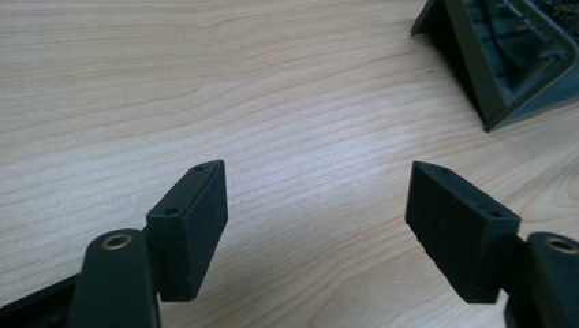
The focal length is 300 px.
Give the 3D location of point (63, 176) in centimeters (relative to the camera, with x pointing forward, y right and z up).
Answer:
(12.8, -9.8, -0.6)

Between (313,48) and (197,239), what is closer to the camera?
(197,239)

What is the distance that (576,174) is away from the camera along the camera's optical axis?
0.605 feet

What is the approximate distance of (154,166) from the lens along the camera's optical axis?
0.138 metres

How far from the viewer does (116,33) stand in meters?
0.170

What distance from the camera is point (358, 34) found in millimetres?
210

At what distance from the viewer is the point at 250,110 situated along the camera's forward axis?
163 millimetres

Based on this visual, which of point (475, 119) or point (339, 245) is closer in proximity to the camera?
point (339, 245)

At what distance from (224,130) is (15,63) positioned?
4.36 inches

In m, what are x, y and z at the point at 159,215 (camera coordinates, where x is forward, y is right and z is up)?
(0.067, -0.029, -0.012)

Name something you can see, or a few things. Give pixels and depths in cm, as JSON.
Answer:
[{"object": "basket", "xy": [507, 103], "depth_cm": 17.4}]

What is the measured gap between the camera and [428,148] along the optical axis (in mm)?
173

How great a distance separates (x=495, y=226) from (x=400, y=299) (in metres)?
0.080

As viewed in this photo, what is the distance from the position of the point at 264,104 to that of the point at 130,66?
0.249 ft

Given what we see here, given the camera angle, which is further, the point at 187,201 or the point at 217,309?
the point at 217,309

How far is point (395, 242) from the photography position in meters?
0.142

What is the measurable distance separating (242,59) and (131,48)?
0.063m

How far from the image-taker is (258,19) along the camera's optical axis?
198 mm
